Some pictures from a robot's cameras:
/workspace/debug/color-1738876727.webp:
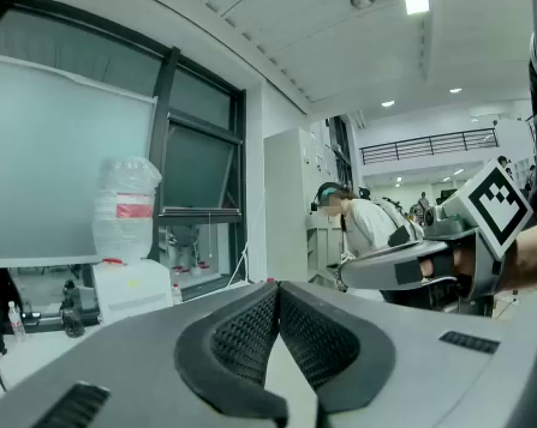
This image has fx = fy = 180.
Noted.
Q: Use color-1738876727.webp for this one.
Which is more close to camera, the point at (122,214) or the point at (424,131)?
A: point at (122,214)
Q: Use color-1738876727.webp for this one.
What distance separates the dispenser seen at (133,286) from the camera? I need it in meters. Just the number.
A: 0.64
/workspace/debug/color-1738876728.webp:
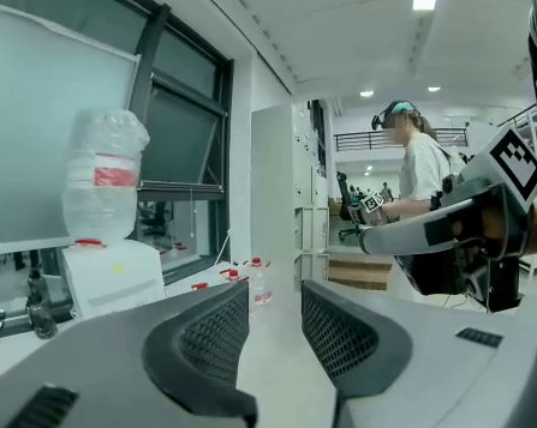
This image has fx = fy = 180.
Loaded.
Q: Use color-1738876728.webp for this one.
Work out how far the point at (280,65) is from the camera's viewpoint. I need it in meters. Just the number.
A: 2.15
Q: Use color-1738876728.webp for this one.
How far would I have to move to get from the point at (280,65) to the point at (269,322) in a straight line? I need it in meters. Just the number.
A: 3.20
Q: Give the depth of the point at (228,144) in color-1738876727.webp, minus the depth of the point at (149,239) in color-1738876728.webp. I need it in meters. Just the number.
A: 0.46
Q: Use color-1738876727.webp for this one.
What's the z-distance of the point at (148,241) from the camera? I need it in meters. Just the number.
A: 0.79
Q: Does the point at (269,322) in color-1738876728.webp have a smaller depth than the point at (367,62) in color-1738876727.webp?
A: Yes.
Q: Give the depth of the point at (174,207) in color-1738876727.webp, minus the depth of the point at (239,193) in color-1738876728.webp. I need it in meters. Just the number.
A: -0.36
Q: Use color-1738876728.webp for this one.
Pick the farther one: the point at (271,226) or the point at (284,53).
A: point at (284,53)
